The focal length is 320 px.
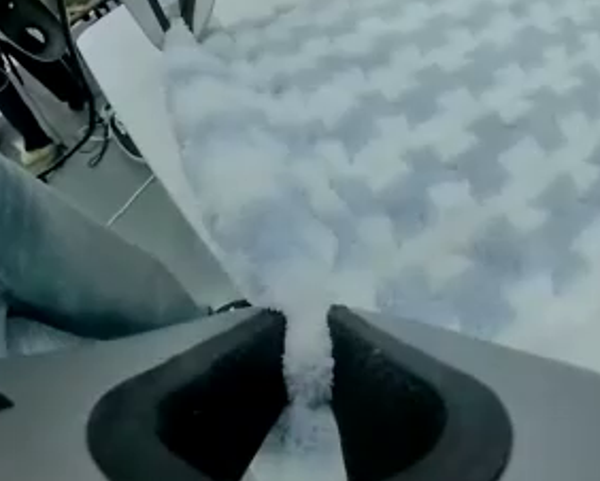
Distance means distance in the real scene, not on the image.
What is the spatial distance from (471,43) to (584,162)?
120 millimetres

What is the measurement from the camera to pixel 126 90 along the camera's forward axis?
27.4 centimetres

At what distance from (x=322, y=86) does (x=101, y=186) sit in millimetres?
1452

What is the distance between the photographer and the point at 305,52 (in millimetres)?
221

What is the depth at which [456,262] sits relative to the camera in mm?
141

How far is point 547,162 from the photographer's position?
0.465 ft

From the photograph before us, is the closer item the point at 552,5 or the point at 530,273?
the point at 530,273

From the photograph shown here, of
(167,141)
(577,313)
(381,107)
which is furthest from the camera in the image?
(167,141)

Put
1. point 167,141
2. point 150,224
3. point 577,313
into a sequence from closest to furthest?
point 577,313 < point 167,141 < point 150,224

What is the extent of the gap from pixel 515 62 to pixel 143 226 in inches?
48.81

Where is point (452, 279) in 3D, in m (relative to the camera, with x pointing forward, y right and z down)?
(0.140, 0.067, 0.020)

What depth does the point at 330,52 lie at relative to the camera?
0.702ft

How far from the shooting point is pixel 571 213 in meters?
0.13

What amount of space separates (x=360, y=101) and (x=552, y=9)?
209 mm

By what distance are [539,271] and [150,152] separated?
0.26 metres

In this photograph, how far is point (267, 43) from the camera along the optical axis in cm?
23.8

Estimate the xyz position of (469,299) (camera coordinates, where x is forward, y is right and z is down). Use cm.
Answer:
(13.7, 7.4, 2.9)

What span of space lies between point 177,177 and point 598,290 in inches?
9.85

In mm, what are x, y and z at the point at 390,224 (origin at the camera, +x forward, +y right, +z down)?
(149, 42, -7)

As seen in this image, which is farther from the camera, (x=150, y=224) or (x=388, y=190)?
(x=150, y=224)

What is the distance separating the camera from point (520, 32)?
0.18m

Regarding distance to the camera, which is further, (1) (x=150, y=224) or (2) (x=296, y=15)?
(1) (x=150, y=224)

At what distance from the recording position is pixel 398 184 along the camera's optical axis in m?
0.15
